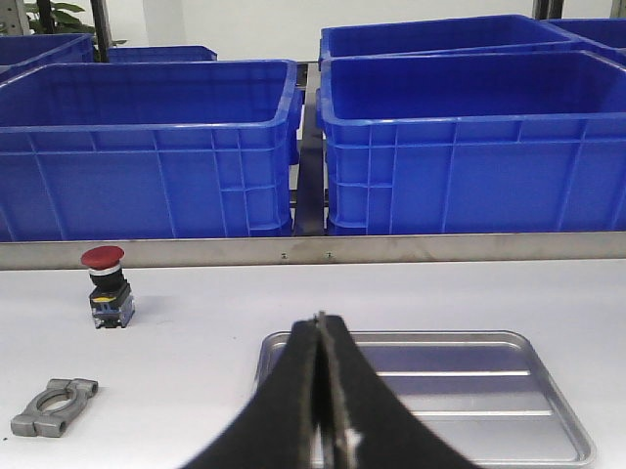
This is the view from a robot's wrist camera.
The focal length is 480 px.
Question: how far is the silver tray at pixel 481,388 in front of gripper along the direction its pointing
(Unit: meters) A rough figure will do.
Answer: 0.22

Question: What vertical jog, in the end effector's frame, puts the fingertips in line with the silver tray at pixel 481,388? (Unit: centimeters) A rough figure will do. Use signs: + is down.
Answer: 18

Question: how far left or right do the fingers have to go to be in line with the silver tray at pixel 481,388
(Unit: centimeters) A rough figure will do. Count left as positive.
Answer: -13

